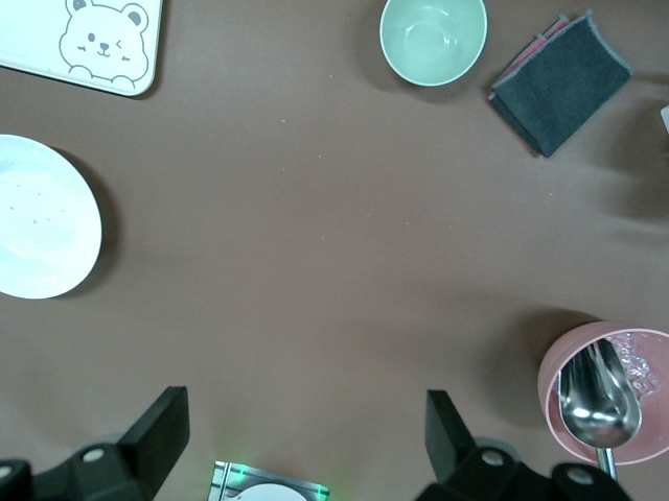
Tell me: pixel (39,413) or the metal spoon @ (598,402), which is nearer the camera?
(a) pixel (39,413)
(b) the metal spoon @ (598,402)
(b) the metal spoon @ (598,402)

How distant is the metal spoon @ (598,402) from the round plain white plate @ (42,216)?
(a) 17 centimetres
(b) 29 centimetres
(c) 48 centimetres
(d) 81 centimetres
(d) 81 centimetres

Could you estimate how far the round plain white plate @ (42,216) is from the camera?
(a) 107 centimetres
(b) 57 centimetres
(b) 57 centimetres

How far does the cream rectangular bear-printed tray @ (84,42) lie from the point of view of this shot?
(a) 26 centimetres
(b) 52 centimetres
(b) 52 centimetres

